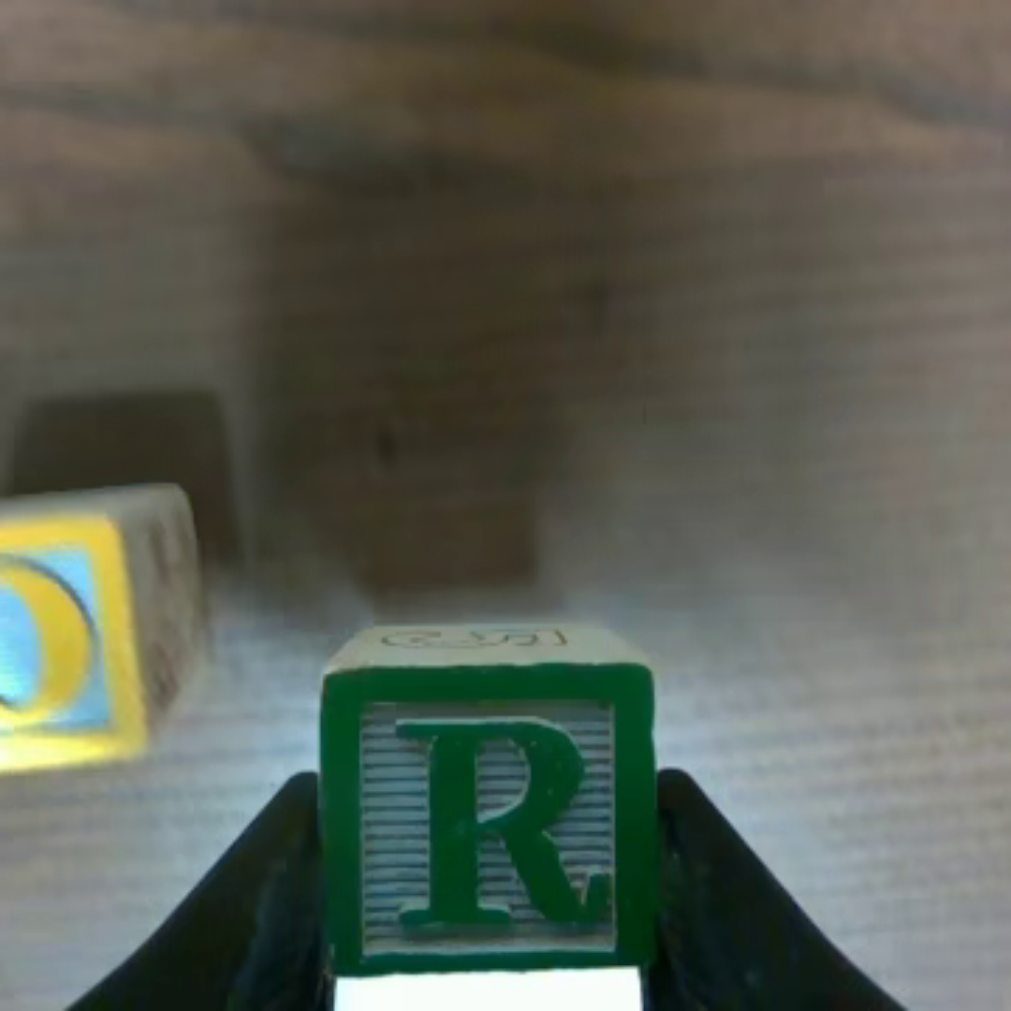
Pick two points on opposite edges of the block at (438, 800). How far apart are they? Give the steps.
Physical size ≈ 2.9 cm
Endpoints: (321, 800), (652, 800)
Apparent size = 652 - 321 = 331 px
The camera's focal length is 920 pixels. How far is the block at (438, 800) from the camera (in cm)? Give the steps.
Depth = focal length · physical size / apparent size = 920 · 2.9 / 331 = 8.1 cm
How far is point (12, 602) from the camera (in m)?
0.106
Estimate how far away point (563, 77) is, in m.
0.130
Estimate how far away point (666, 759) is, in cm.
14.3
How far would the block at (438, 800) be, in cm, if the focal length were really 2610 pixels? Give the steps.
Depth = focal length · physical size / apparent size = 2610 · 2.9 / 331 = 22.9 cm
